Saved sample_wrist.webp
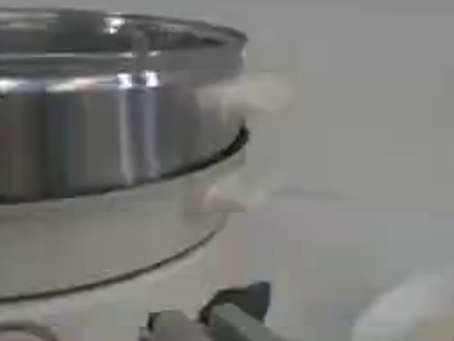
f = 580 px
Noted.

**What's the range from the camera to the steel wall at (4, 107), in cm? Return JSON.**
{"estimate_cm": 30.8}

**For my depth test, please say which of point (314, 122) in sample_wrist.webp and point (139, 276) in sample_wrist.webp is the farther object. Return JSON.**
{"estimate": "point (314, 122) in sample_wrist.webp"}

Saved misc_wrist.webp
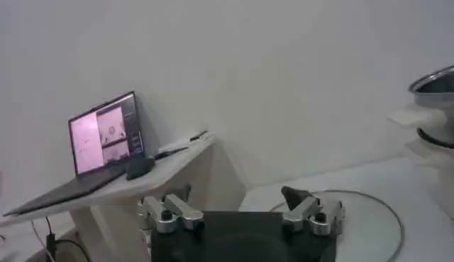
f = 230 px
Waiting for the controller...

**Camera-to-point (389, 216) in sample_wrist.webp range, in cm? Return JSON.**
{"estimate_cm": 67.4}

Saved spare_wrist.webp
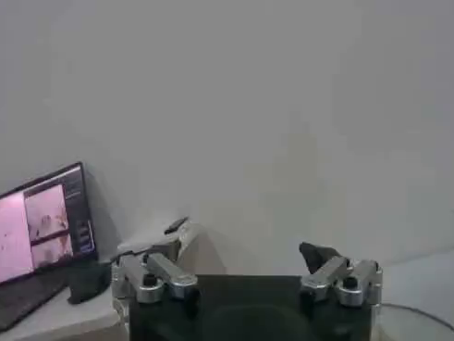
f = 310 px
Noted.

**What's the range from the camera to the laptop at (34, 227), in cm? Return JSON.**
{"estimate_cm": 81.9}

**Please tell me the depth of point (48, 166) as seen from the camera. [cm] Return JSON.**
{"estimate_cm": 84.1}

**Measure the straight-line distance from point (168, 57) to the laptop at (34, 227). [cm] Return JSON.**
{"estimate_cm": 57.8}

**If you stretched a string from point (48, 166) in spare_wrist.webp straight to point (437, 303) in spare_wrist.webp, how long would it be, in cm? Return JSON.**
{"estimate_cm": 93.9}

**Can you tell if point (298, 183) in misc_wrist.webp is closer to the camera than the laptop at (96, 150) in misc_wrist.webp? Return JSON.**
{"estimate": true}

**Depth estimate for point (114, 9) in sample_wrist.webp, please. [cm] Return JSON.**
{"estimate_cm": 79.2}

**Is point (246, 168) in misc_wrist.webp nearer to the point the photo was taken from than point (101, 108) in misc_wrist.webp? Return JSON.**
{"estimate": true}

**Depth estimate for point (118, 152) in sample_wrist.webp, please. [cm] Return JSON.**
{"estimate_cm": 33.3}

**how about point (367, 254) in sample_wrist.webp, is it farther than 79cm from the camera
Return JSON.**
{"estimate": false}

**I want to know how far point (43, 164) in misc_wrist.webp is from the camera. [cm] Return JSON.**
{"estimate_cm": 117.5}

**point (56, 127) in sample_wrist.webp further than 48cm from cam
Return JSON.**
{"estimate": false}

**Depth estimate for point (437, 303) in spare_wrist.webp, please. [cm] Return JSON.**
{"estimate_cm": 49.9}

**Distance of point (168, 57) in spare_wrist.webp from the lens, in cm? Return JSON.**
{"estimate_cm": 71.1}

